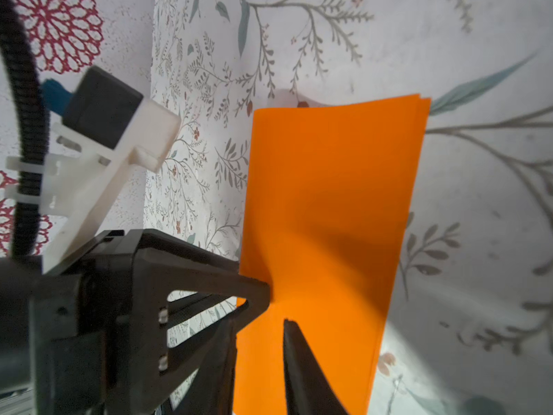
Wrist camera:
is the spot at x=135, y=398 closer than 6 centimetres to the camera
No.
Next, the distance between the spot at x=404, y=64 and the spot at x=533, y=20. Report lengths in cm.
3.2
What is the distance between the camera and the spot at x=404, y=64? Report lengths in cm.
9.2
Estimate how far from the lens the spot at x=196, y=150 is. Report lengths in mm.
255
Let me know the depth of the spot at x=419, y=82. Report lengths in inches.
3.5
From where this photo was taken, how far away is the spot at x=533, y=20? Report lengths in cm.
6.8
